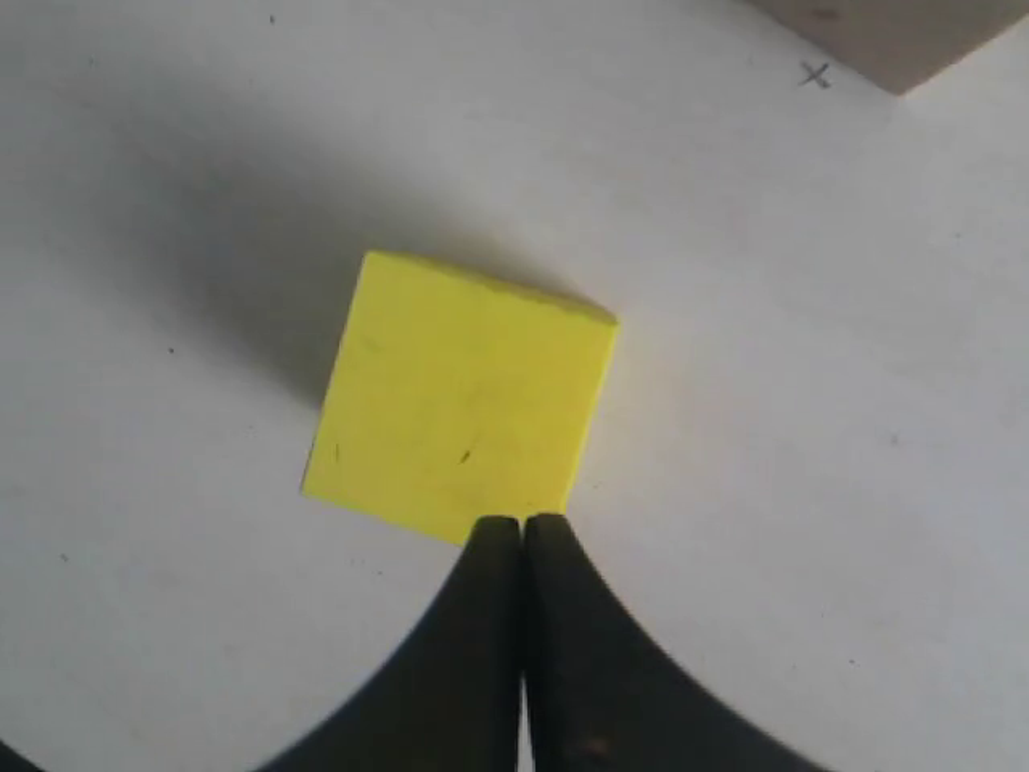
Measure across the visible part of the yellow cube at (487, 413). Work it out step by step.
Physical span ≈ 5.8 cm
Opposite edges: (333, 370), (583, 441)
Apparent span = sqrt((583 - 333)^2 + (441 - 370)^2) = 260 px
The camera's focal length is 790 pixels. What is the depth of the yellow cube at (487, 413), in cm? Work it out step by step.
Distance = focal length * physical span / apparent span = 790 * 5.8 / 260 = 17.6 cm
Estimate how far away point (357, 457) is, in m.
0.179
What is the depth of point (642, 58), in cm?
22.9
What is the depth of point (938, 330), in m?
0.224
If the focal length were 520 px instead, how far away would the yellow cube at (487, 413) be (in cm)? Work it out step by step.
Distance = focal length * physical span / apparent span = 520 * 5.8 / 260 = 11.6 cm
